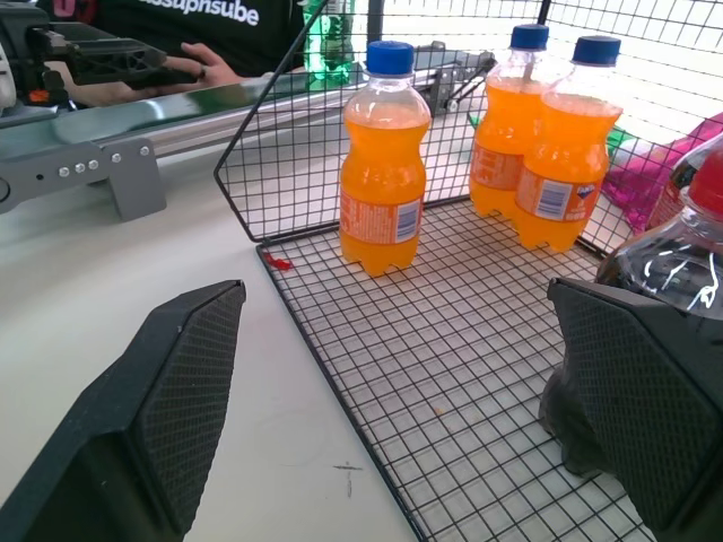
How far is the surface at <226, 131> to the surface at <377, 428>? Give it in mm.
331 millimetres.
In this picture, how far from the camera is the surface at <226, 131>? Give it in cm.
44.2 centimetres.
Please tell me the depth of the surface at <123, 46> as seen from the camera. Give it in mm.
377 millimetres.
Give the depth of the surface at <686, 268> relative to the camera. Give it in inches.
6.3 inches.
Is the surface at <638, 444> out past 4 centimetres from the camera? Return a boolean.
True
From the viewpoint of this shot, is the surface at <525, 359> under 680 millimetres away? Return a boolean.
True
